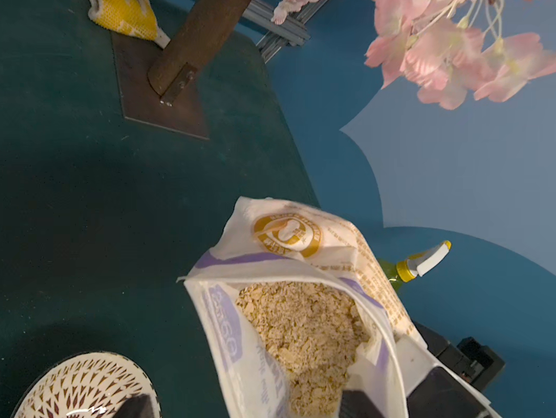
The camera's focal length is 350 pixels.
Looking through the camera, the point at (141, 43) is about 0.499 m away.
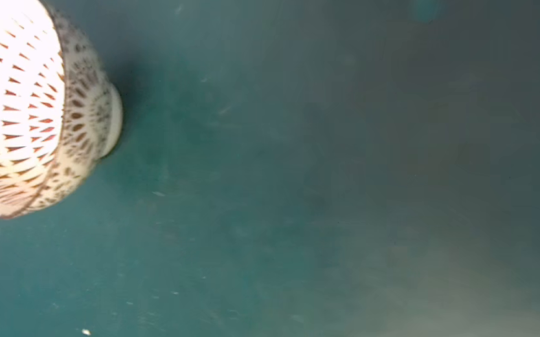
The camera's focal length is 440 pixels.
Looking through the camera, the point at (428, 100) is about 0.182 m away.
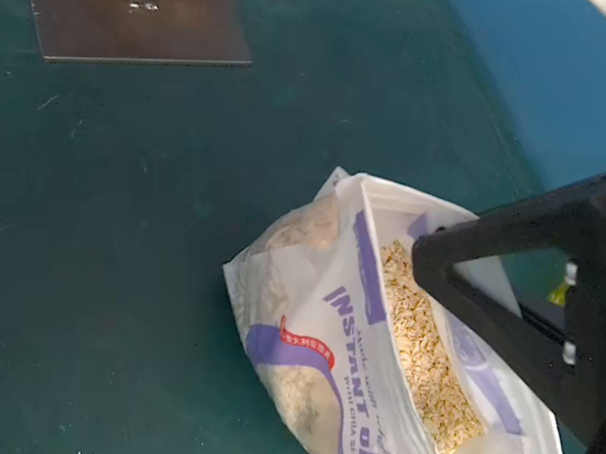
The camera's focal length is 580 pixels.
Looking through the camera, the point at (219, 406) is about 0.341 m away.
